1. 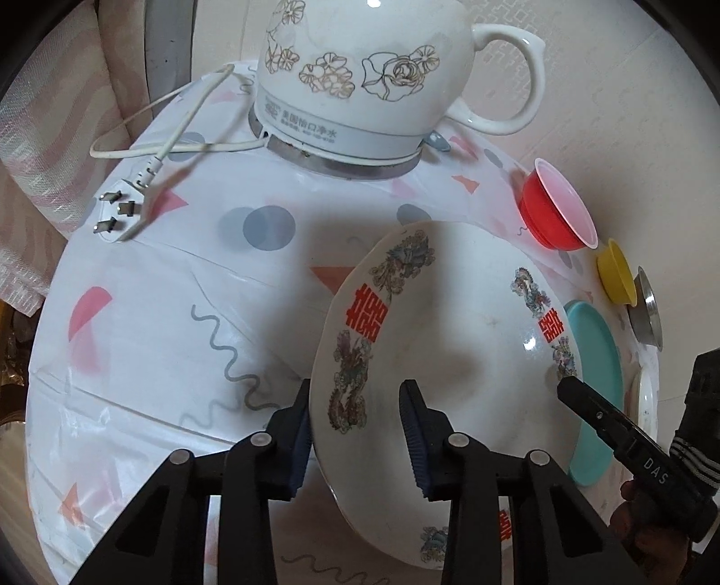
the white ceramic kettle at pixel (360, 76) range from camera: 4 in
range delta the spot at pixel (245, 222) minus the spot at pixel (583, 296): -4 in
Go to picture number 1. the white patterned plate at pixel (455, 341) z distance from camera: 6 in
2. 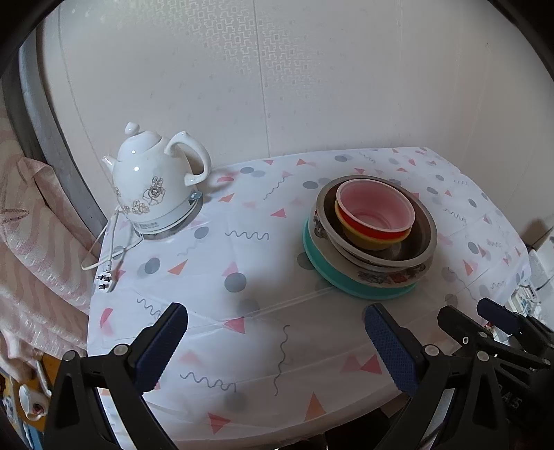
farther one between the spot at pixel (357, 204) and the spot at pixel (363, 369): the spot at pixel (357, 204)
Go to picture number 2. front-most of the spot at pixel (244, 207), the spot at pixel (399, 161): the spot at pixel (244, 207)
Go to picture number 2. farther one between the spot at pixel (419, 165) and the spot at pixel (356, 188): the spot at pixel (419, 165)
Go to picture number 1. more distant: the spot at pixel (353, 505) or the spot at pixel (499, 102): the spot at pixel (499, 102)
